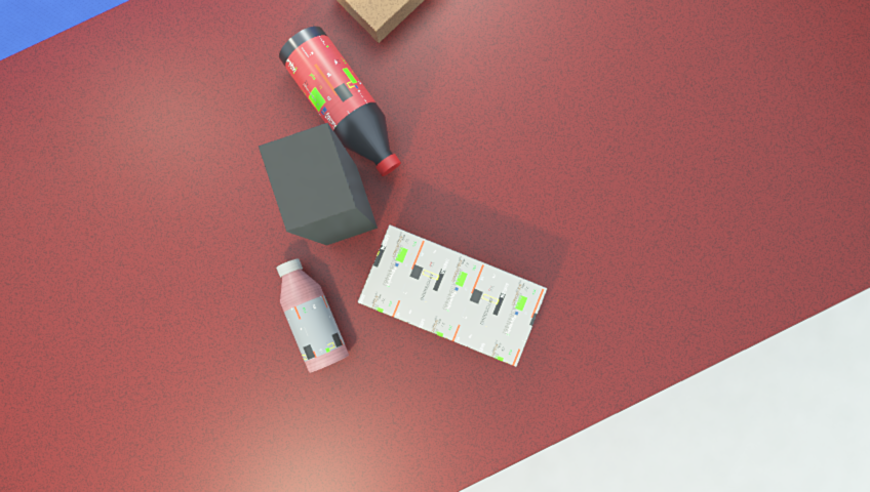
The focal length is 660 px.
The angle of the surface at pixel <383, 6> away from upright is 90 deg.
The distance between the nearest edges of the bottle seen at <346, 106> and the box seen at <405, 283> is 6.8 centimetres.
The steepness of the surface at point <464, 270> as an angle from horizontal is 0 deg.
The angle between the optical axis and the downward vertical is 3 deg.
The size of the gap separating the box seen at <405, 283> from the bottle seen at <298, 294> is 4.3 centimetres.
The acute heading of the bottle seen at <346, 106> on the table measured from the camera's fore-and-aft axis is 38 deg.
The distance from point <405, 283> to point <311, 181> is 20.0 centimetres.
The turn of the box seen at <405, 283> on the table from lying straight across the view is 22 deg.
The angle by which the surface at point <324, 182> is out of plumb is 90 deg.
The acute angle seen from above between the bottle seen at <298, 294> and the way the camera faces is 25 deg.
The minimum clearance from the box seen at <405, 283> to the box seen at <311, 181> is 2.1 centimetres.
